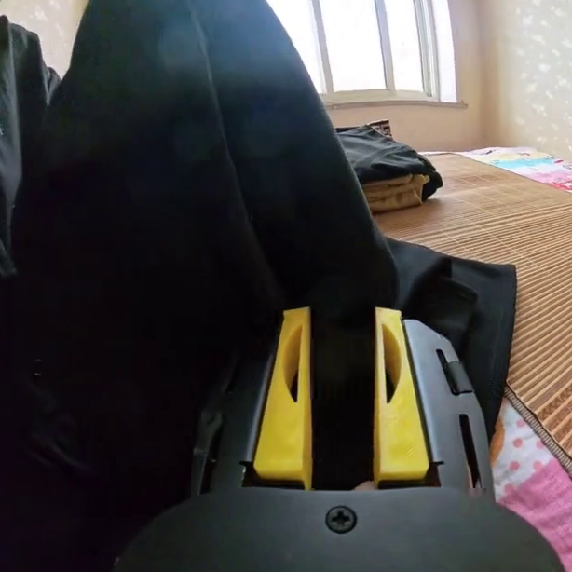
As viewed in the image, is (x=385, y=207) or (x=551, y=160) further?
(x=551, y=160)

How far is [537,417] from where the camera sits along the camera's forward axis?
0.517 feet

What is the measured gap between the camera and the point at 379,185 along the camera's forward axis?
0.557 m

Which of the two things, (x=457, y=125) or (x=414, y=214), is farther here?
(x=457, y=125)

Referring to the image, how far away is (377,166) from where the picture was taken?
52.2cm

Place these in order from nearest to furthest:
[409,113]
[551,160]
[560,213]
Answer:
[560,213]
[551,160]
[409,113]

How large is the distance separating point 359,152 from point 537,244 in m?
0.455

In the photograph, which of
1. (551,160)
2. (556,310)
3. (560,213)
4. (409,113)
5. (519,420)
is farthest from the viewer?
(409,113)

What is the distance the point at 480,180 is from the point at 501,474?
0.973m

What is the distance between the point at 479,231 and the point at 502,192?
1.222ft

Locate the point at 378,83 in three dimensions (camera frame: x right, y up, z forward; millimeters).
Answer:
(620, 1585, 1615)

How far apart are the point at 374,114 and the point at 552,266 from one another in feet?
5.577

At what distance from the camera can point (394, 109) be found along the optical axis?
1545 mm

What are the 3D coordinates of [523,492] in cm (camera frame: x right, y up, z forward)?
(20.2, -18.0, 11.8)

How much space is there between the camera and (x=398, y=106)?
5.031ft

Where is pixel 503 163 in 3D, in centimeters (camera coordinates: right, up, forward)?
(104.1, 66.3, 94.5)

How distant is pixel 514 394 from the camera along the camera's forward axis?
18.8cm

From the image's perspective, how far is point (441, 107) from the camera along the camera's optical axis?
60.24 inches

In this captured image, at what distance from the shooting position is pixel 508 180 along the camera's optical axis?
2.376 ft

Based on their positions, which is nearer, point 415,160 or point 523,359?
point 523,359

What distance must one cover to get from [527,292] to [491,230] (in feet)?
0.736

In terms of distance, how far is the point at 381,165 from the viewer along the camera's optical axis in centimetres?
52.2

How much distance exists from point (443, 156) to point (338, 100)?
0.883m
